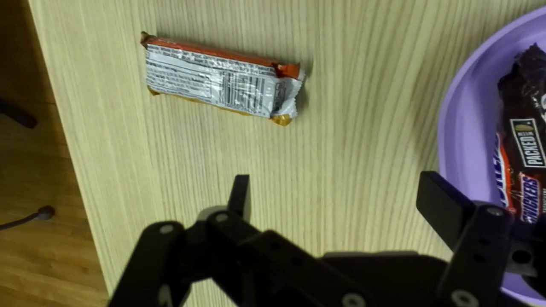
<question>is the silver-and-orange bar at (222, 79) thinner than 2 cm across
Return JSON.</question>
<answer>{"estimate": false}</answer>
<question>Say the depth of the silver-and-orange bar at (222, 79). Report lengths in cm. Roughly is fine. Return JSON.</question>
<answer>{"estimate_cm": 21}</answer>
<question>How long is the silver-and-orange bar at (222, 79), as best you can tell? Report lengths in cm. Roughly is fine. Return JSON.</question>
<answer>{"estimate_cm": 11}</answer>
